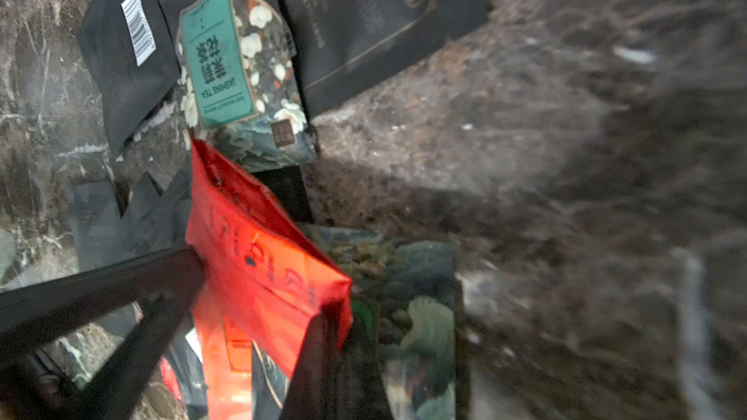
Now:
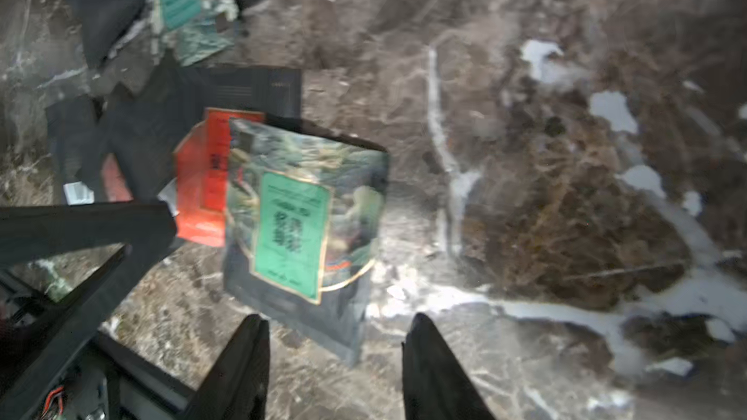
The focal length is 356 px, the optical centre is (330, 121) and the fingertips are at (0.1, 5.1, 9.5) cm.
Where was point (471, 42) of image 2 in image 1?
out of view
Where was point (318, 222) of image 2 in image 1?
out of view
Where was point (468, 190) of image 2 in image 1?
out of view
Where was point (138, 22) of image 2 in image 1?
[167, 105]
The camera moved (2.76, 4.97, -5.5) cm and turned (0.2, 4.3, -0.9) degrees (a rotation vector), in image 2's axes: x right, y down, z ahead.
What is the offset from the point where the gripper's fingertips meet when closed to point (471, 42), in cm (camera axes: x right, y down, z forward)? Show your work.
Same point in image 1: out of view, so can't triangulate
Estimated depth ≈ 12.1 cm
Right of the camera ≈ 4.8 cm
Down from the camera ≈ -2.5 cm
Offset = (right, down, depth) - fingertips = (4.8, -2.5, 12.1) - (0.1, 5.1, 9.5) = (4.7, -7.6, 2.6) cm
Between the fingers? no
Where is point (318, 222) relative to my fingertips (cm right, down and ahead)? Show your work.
Same point in image 1: out of view, so can't triangulate
Estimated depth ≈ 15.1 cm
Right of the camera ≈ -0.5 cm
Down from the camera ≈ 4.0 cm
Offset = (right, down, depth) - fingertips = (-0.5, 4.0, 15.1) - (0.1, 5.1, 9.5) = (-0.6, -1.1, 5.6) cm
Between the fingers? no
